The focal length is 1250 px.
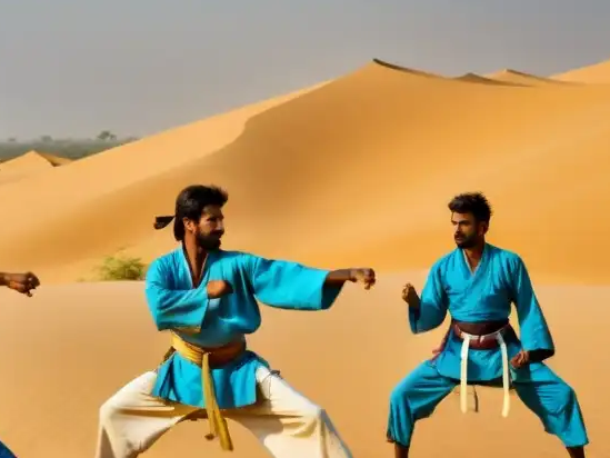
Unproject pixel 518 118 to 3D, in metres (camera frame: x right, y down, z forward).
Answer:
(6.60, -3.42, 39.40)

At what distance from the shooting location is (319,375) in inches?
413

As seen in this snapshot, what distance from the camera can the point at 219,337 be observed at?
565cm

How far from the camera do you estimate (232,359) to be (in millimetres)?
5703

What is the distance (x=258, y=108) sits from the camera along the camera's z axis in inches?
1838

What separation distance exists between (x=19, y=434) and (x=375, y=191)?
27664mm

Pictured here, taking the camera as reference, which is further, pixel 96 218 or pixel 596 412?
pixel 96 218

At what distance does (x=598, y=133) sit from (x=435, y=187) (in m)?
4.63

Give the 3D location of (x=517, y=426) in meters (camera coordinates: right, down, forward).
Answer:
(1.44, 1.34, 8.57)

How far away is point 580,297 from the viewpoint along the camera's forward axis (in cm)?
1436

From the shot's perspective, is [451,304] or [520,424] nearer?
[451,304]

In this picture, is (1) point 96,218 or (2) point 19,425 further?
(1) point 96,218

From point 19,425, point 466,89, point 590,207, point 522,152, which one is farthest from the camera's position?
point 466,89

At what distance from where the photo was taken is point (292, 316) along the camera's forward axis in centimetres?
1320

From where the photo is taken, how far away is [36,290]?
617 inches

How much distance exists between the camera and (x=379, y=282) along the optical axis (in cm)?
1633

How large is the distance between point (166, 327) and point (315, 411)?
777 millimetres

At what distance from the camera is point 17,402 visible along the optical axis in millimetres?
9063

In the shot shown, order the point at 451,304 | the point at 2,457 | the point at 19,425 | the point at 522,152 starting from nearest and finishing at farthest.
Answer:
1. the point at 2,457
2. the point at 451,304
3. the point at 19,425
4. the point at 522,152

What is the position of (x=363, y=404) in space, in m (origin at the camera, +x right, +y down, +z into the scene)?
(0.44, 1.32, 9.49)

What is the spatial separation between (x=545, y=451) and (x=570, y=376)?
2.67 meters

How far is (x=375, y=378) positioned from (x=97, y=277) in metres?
17.5

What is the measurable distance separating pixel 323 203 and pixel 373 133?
512 cm
